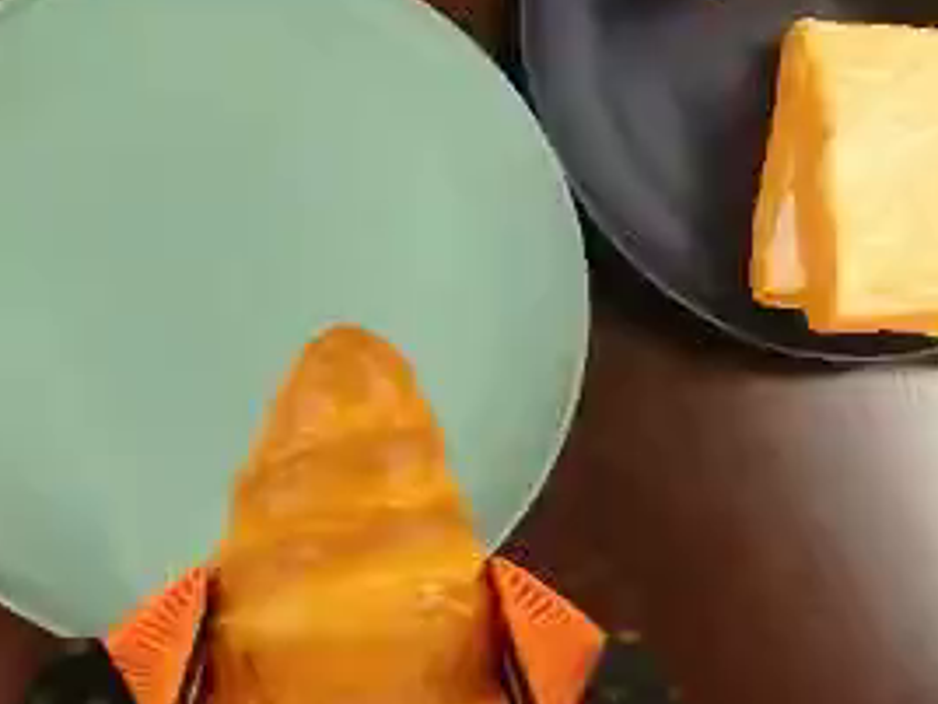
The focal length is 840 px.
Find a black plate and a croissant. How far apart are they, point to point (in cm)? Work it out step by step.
Black plate: at (649, 68), depth ≈ 32.6 cm
Croissant: at (351, 663), depth ≈ 16.7 cm
Difference in the image plane ≈ 22.5 cm
Depth difference = 32.6 - 16.7 = 15.9 cm
Distance = √(difference in the image plane² + depth difference²) = √(22.5² + 15.9²) = 27.6 cm
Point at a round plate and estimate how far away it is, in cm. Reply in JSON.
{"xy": [204, 148], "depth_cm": 30.3}
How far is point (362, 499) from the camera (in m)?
0.17
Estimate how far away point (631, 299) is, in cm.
32.2
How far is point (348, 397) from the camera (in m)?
0.18
